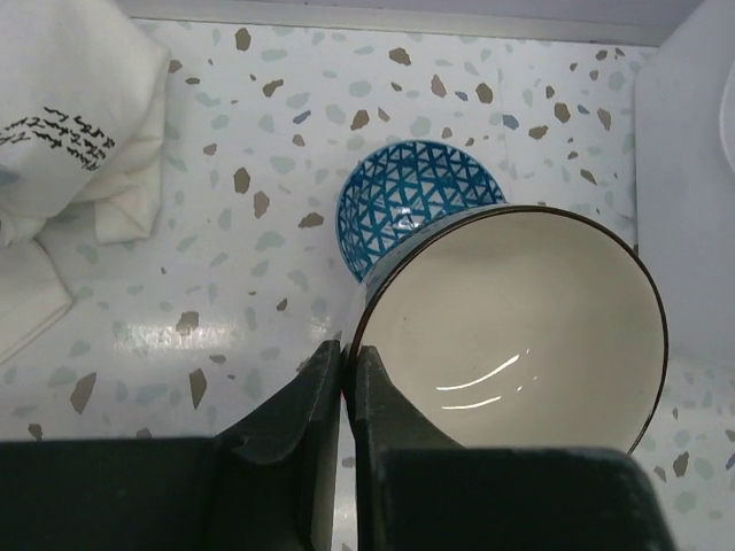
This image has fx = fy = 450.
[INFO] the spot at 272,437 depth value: 7.3 cm
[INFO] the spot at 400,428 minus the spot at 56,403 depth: -21.6 cm
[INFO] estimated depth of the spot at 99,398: 29.8 cm
